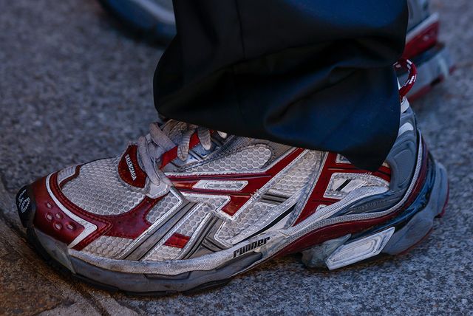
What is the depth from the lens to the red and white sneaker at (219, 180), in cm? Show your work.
Opposite edges: (37, 248), (428, 150)
Actual size across the line of sight ~ 26.7 cm
Apparent size = sqrt((428 - 37)**2 + (248 - 150)**2) = 403 px
Focal length ~ 2290 px
Distance = focal length * actual size / apparent size = 2290 * 26.7 / 403 = 151.7 cm
